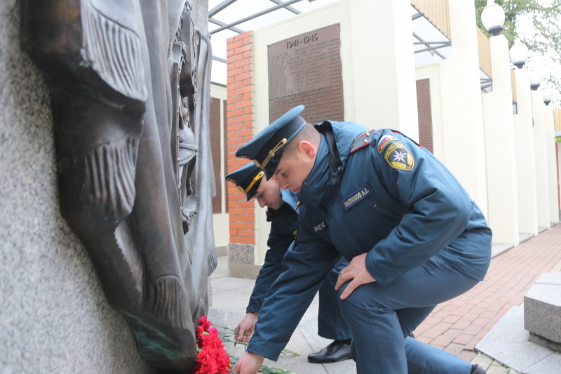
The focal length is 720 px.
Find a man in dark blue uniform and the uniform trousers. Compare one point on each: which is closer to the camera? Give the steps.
Man in dark blue uniform: pixel (273, 264), depth ≈ 304.0 cm
Uniform trousers: pixel (402, 318), depth ≈ 259.6 cm
Compare the depths: 259.6 < 304.0
Answer: uniform trousers
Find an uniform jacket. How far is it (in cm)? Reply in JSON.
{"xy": [372, 222], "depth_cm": 244.1}
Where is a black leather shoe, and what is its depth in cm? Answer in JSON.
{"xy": [332, 353], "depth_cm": 318.6}
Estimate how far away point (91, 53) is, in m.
1.658
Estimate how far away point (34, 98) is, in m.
1.713
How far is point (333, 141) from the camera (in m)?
2.513
